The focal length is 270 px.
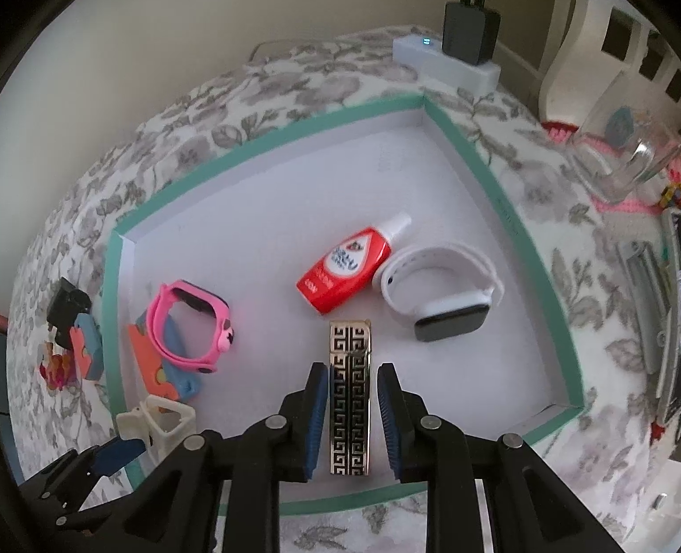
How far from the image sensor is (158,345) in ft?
0.42

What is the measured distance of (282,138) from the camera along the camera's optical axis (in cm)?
17.6

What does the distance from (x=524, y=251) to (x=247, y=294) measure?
6.43 inches

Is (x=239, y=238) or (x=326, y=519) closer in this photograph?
(x=326, y=519)

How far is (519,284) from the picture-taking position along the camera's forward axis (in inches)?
5.22

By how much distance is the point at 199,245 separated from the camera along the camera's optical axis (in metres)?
0.18

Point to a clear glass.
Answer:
[624,160]

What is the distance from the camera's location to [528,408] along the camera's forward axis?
11.1 cm

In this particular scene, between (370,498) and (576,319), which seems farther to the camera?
(576,319)

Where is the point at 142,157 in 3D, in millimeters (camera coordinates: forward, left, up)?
(262, 257, 161)

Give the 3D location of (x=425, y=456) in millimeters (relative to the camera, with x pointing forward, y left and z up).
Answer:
(62, -24, -50)

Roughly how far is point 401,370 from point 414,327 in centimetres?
3.0

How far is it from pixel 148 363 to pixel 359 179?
0.19 meters

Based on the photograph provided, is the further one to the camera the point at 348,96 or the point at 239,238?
the point at 348,96

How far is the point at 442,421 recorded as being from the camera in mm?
71

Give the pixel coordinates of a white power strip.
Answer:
[446,62]

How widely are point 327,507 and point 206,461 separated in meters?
0.08

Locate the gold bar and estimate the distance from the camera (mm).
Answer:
(350, 404), 117 mm

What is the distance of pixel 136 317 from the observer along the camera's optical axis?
0.582 ft

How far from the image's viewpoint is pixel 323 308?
134 mm
